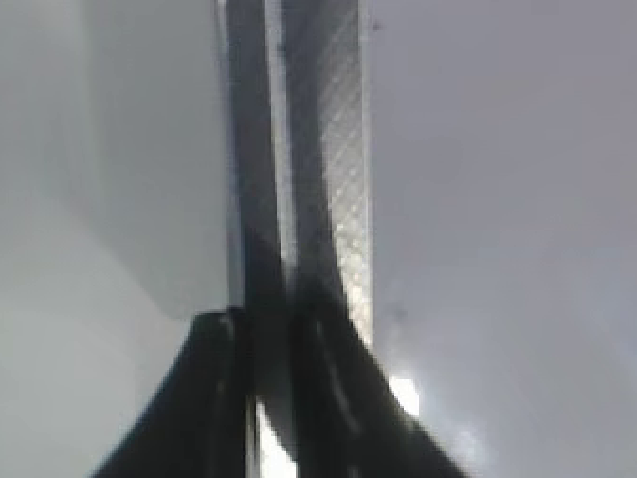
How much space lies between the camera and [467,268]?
0.168 meters

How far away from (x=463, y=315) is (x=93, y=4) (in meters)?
0.085

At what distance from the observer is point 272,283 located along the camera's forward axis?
0.134 meters

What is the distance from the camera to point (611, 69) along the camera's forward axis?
15.2 centimetres

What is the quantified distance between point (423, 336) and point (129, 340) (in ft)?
0.172

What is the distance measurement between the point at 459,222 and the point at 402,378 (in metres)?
0.032

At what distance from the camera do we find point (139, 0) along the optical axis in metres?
0.137

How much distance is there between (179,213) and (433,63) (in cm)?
4.8

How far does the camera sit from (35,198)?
0.487ft

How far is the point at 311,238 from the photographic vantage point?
134 millimetres

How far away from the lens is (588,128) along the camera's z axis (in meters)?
0.157

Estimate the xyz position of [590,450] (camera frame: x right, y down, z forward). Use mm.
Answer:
(53, 41, 193)

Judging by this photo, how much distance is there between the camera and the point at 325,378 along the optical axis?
10.0 centimetres

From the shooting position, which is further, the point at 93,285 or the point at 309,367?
the point at 93,285

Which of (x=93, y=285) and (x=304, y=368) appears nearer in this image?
(x=304, y=368)

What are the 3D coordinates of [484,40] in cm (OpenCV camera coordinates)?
(2.6, -3.1, 14.7)

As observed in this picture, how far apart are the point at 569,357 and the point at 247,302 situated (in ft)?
0.243

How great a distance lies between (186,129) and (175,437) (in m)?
0.069

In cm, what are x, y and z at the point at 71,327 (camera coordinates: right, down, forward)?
(-4.3, 1.5, 16.1)

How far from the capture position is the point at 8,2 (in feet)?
0.434

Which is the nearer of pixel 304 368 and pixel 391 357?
pixel 304 368
